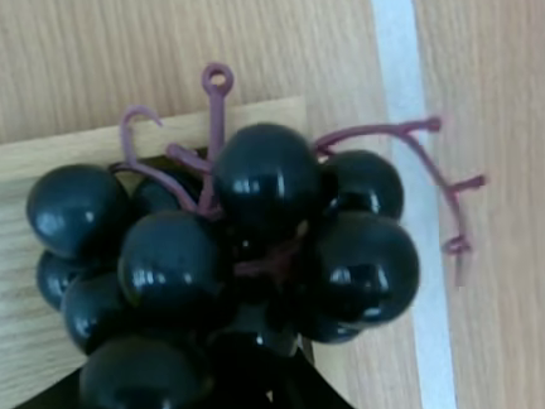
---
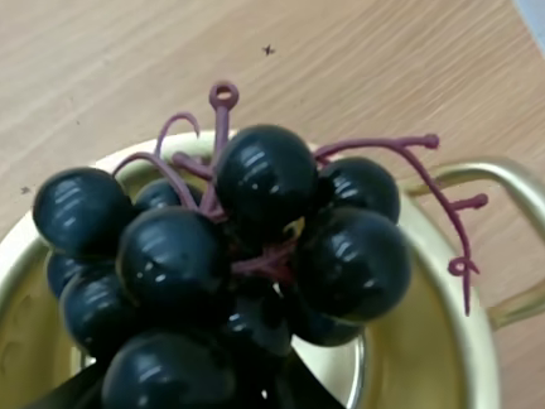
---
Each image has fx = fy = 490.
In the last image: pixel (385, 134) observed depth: 9.0 inches.
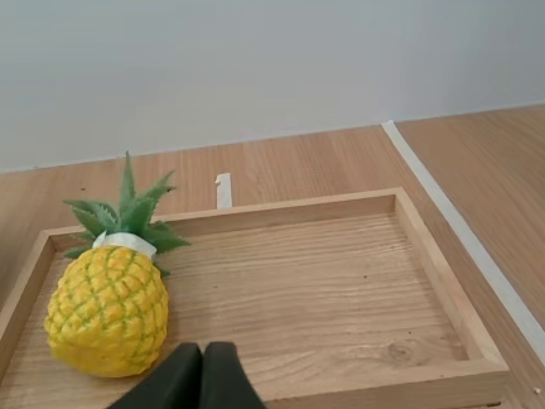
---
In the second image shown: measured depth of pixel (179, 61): 8.7 inches.
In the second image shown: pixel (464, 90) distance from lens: 9.3 inches.
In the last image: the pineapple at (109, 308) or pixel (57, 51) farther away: Pixel (57, 51).
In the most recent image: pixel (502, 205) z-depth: 14.4 inches.
